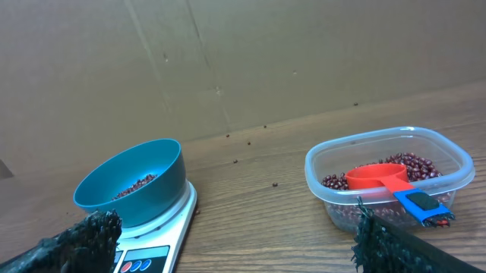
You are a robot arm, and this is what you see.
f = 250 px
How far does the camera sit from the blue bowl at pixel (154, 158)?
Roughly 45 centimetres
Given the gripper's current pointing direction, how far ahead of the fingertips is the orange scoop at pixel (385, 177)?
Roughly 14 centimetres
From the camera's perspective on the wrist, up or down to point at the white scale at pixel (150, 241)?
Down
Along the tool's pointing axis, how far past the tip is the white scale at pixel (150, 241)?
Roughly 17 centimetres
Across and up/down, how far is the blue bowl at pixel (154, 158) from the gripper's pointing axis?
Left by 16 centimetres and down by 16 centimetres
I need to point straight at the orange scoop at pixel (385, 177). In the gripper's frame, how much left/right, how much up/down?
Right by 15 centimetres and down by 7 centimetres
